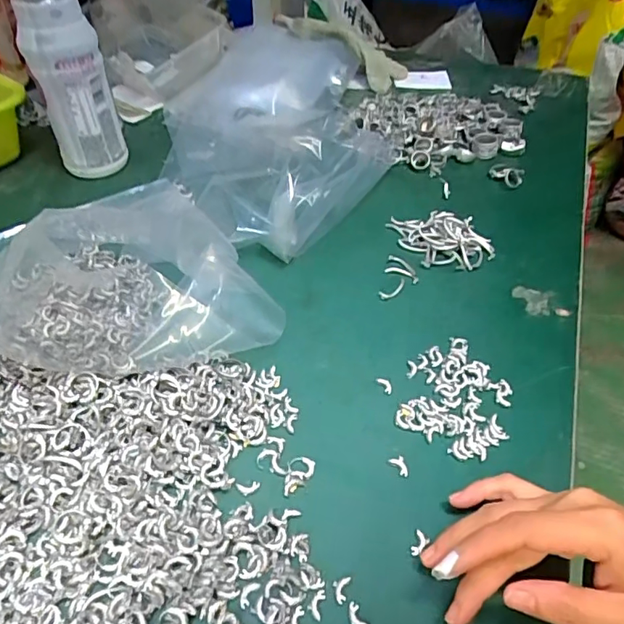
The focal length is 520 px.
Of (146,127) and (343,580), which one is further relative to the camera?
(146,127)

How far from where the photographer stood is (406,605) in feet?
0.92

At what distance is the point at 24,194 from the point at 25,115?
17.5cm

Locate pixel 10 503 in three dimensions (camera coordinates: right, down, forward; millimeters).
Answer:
(-177, 113, 308)

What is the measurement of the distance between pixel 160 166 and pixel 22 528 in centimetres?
40.6

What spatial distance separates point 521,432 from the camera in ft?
1.14

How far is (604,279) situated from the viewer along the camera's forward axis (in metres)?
1.54

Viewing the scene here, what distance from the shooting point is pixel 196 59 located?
0.72 metres

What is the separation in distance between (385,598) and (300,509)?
6.6 cm

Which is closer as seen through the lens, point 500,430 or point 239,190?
point 500,430

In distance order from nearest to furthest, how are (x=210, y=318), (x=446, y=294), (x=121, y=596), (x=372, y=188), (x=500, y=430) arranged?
(x=121, y=596)
(x=500, y=430)
(x=210, y=318)
(x=446, y=294)
(x=372, y=188)

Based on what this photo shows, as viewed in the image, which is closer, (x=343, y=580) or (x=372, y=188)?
(x=343, y=580)

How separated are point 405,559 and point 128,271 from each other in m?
0.31

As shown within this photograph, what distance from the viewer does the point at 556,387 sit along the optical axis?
1.226ft

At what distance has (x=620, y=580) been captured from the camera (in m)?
0.24

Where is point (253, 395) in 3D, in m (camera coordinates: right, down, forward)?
(-0.040, 0.057, 0.361)

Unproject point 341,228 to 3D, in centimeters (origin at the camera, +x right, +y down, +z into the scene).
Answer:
(2.8, -7.9, 49.9)

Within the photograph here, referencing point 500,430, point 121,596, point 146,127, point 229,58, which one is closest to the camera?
point 121,596

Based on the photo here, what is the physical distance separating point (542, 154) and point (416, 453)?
15.26 inches

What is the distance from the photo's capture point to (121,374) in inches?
14.55

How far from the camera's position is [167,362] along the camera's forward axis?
38.6 centimetres

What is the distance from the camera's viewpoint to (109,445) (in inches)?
13.07

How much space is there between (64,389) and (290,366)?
155mm
